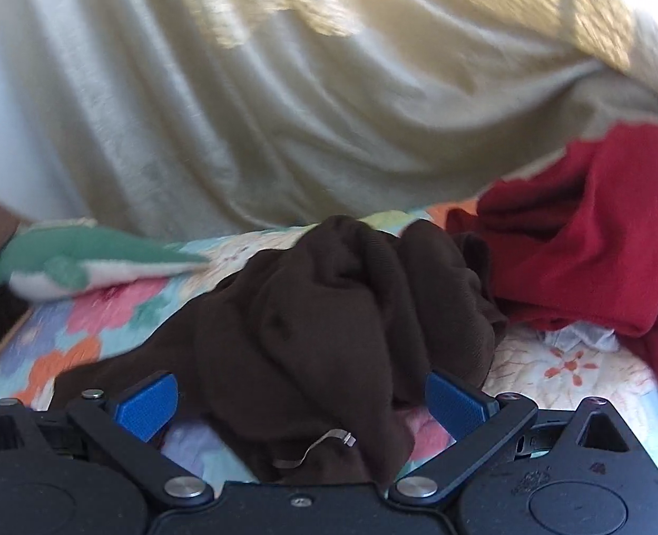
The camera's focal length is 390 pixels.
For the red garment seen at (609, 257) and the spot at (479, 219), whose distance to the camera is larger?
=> The spot at (479, 219).
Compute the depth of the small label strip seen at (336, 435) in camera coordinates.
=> 0.183 meters.
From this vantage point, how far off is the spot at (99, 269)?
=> 0.419 meters.
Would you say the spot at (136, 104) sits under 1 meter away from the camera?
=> Yes.
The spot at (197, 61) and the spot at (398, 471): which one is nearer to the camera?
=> The spot at (398, 471).
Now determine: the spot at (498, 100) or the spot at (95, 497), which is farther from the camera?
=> The spot at (498, 100).
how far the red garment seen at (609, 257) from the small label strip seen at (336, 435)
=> 0.200 meters.
